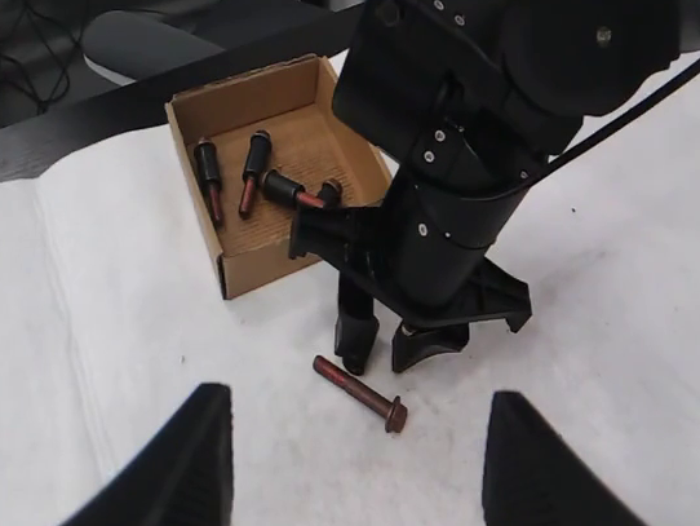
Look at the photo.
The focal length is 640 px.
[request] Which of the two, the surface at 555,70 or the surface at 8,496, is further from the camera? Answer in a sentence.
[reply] The surface at 8,496 sits farther back.
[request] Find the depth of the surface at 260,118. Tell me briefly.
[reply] About 54.0 cm from the camera.
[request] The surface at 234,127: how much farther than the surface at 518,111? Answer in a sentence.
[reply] That's about 28.7 cm.
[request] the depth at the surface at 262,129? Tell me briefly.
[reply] 50.5 cm from the camera.
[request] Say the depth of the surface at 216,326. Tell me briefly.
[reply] Estimated at 42.2 cm.
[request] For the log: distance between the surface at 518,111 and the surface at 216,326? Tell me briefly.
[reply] Just about 25.4 cm.
